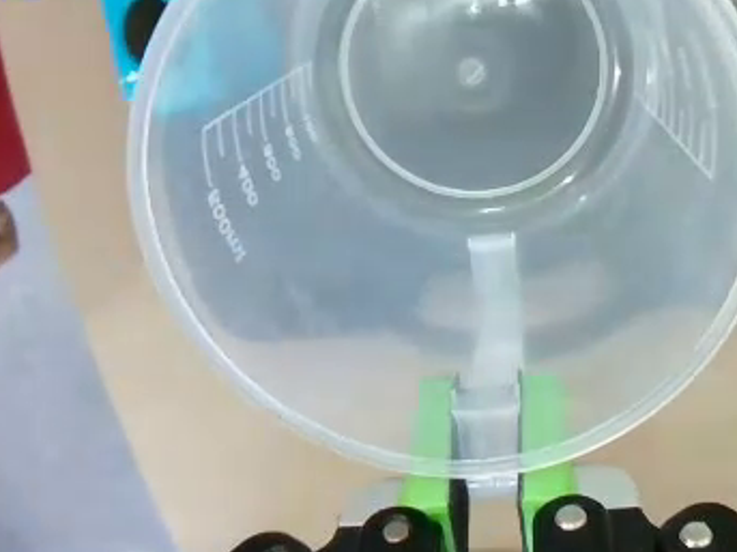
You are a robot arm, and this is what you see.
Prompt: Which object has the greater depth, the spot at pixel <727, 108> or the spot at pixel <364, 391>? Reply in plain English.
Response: Of the two, the spot at pixel <727, 108> and the spot at pixel <364, 391>, the farther is the spot at pixel <364, 391>.

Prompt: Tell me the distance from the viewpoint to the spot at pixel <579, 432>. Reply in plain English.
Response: Relative to the camera, the spot at pixel <579, 432> sits at a depth of 11.4 cm.

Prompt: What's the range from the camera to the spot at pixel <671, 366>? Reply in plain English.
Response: The camera sees the spot at pixel <671, 366> at a depth of 11.0 cm.

